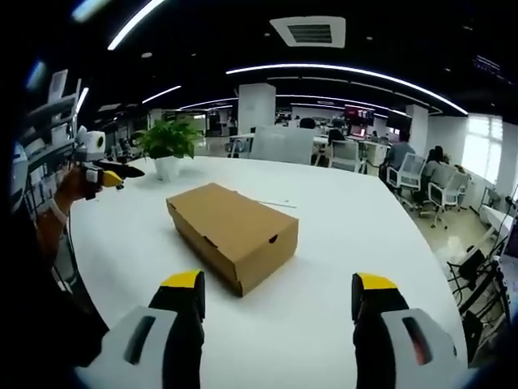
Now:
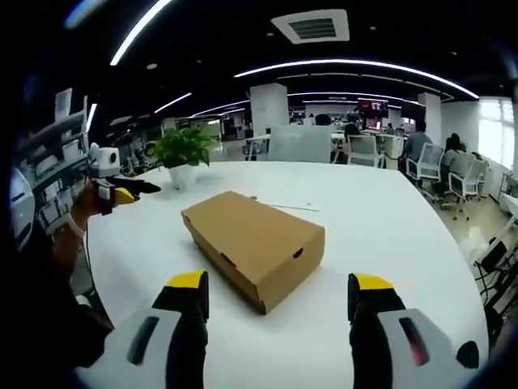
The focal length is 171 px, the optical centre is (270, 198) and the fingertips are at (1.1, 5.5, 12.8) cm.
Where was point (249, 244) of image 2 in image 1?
[230, 229]
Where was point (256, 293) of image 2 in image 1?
[234, 272]
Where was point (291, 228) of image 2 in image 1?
[268, 219]
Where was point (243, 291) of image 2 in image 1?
[220, 271]
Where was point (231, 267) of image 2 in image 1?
[212, 248]
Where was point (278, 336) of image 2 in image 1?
[255, 320]
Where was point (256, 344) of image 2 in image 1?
[233, 324]
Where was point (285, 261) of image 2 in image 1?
[262, 244]
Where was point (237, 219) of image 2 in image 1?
[219, 208]
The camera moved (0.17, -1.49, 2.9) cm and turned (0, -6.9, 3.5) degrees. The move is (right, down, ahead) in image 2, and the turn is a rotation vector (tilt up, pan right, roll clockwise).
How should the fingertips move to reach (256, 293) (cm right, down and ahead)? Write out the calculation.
Match in image 1: (234, 272)
Lens distortion: too large to triangulate
Estimated depth ≈ 19.7 cm
Right of the camera ≈ -1.8 cm
Down from the camera ≈ 12.4 cm
Offset = (right, down, depth) − fingertips = (-1.8, 12.4, 19.7) − (1.1, 5.5, 12.8) = (-2.9, 6.9, 6.9) cm
Between the fingers? no
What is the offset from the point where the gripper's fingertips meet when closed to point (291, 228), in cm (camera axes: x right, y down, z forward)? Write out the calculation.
Match in image 1: (268, 219)
Lens distortion: too large to triangulate
Estimated depth ≈ 28.7 cm
Right of the camera ≈ 3.7 cm
Down from the camera ≈ 5.2 cm
Offset = (right, down, depth) − fingertips = (3.7, 5.2, 28.7) − (1.1, 5.5, 12.8) = (2.6, -0.3, 15.9) cm
Between the fingers? no
